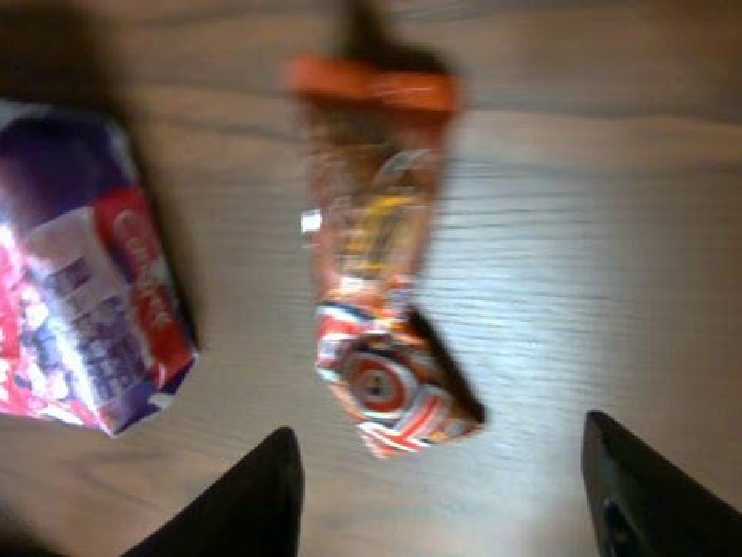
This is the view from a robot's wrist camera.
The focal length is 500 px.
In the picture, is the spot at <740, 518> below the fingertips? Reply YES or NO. YES.
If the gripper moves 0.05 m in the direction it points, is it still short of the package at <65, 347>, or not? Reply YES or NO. YES.
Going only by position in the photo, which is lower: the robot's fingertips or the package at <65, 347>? The robot's fingertips.
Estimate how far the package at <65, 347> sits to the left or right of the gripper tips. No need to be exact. 13 cm to the left.
